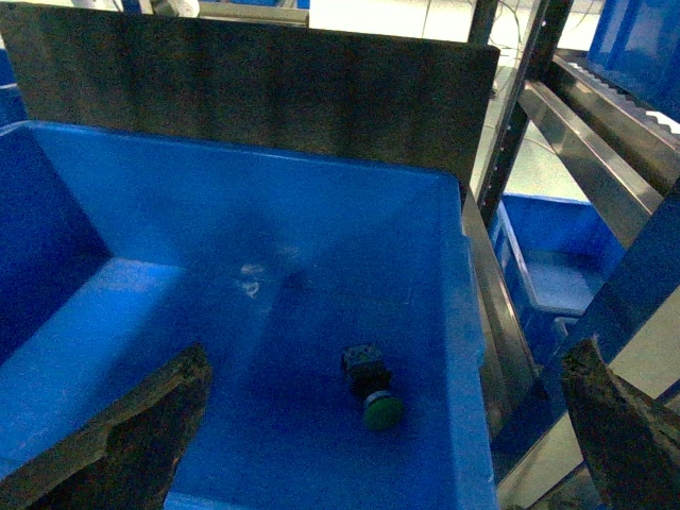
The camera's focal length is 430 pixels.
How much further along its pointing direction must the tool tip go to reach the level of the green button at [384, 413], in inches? approx. 6.7 inches
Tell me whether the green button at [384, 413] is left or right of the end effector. right
